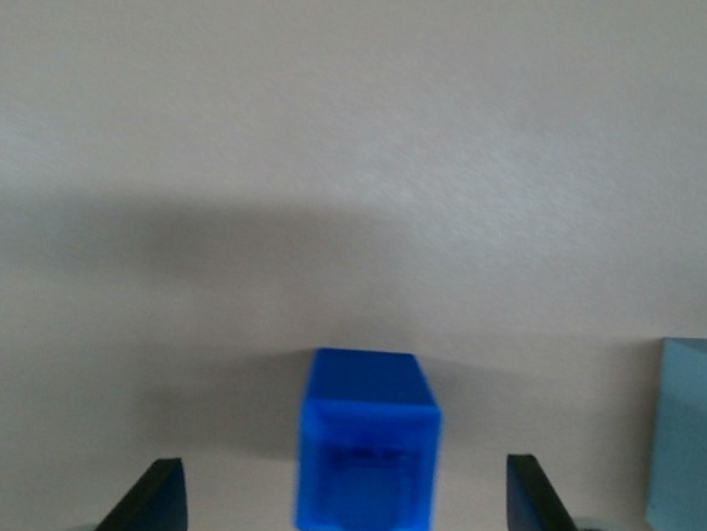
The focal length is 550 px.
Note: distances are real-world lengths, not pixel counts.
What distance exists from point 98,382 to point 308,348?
9.4 cm

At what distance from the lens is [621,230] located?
0.244m

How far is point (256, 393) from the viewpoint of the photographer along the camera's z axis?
24.8 centimetres

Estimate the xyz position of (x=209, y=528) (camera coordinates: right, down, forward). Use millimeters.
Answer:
(-66, 120, 253)

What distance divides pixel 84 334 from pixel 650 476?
26.6 cm

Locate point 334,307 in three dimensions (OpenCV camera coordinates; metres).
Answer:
(-0.008, 0.019, 0.246)

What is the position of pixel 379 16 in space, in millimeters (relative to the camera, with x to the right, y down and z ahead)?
(12, -109, 237)

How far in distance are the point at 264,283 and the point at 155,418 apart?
78 mm

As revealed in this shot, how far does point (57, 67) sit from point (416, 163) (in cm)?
15.9

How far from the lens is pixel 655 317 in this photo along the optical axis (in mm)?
246

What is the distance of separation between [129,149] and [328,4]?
106 millimetres

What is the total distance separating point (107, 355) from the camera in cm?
24.7

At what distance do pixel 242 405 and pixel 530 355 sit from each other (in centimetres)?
13.3

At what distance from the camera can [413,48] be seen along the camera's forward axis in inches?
9.37

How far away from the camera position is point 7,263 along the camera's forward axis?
0.800ft

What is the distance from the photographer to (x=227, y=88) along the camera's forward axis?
239mm

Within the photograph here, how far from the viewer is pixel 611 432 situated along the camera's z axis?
0.250 m

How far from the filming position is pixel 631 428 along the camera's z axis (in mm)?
249
